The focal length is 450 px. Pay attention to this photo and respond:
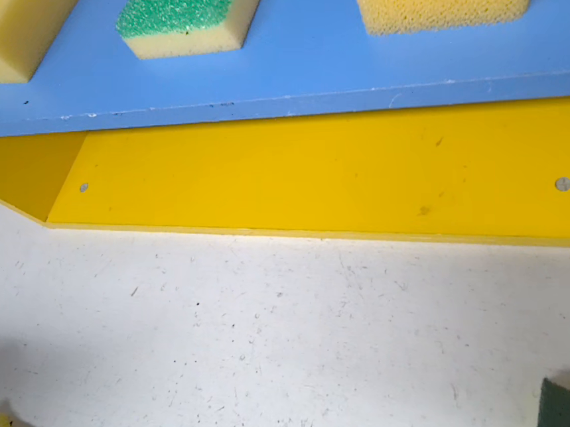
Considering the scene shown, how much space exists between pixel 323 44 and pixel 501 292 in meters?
0.17

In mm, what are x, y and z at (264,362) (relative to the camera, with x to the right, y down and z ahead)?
(-12, 97, 314)

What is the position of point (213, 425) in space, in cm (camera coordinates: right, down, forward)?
(-4.5, 13.5, 31.1)

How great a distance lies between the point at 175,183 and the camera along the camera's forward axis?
0.42 meters

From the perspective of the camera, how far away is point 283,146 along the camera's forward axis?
1.247ft

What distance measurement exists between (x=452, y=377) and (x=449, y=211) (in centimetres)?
10.0

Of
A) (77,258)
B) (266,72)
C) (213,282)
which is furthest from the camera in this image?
(77,258)

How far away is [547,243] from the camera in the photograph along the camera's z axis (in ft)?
0.83

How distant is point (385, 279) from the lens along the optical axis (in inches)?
11.76

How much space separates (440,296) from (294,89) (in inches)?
6.14

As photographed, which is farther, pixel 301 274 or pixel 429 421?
pixel 301 274

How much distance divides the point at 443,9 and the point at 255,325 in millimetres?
234

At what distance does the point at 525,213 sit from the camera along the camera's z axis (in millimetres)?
261

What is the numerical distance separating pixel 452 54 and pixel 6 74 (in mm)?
278

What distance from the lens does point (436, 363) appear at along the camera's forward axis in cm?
25.8

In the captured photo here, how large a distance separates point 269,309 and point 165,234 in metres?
0.13

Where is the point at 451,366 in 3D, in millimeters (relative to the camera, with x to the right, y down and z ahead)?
(101, 86, 253)

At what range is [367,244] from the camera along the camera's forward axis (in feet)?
1.04

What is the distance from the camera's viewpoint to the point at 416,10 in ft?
0.59

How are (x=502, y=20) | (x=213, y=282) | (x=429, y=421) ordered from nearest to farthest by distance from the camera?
1. (x=502, y=20)
2. (x=429, y=421)
3. (x=213, y=282)

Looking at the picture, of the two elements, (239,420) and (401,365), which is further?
(239,420)

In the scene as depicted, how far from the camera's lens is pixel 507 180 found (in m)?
0.28

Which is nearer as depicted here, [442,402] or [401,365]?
[442,402]
